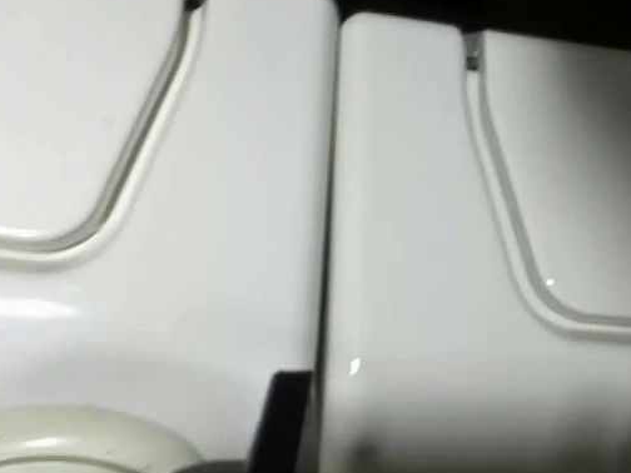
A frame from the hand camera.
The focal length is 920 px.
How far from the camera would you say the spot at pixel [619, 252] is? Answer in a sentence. The spot at pixel [619, 252] has a depth from the camera of 39.9 cm.
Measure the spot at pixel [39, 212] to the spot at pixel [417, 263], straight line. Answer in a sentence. The vector from the spot at pixel [39, 212] to the spot at pixel [417, 263] has a length of 15.1 cm.
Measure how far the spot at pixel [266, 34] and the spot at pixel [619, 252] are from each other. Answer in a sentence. The distance from the spot at pixel [266, 34] to the spot at pixel [619, 252] is 18.2 cm.
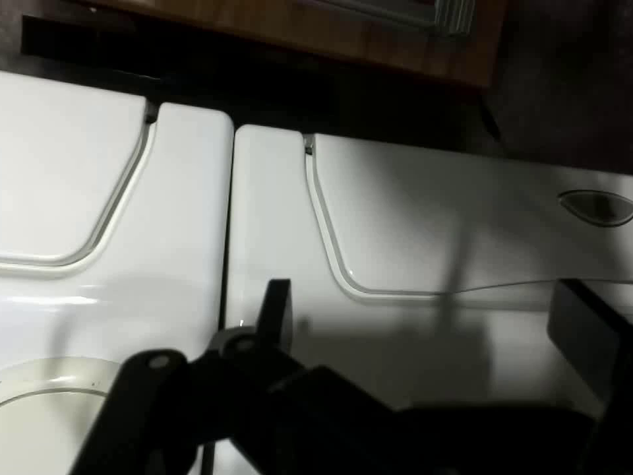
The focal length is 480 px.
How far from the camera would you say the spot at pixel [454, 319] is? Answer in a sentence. The spot at pixel [454, 319] has a depth from the camera of 39.3 cm.
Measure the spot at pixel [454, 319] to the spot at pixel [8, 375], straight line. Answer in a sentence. The vector from the spot at pixel [454, 319] to the spot at pixel [8, 375] has a length of 31.5 cm.
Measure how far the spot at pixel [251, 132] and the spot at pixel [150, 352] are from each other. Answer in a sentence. The distance from the spot at pixel [251, 132] to the spot at pixel [150, 352] is 31.4 cm.
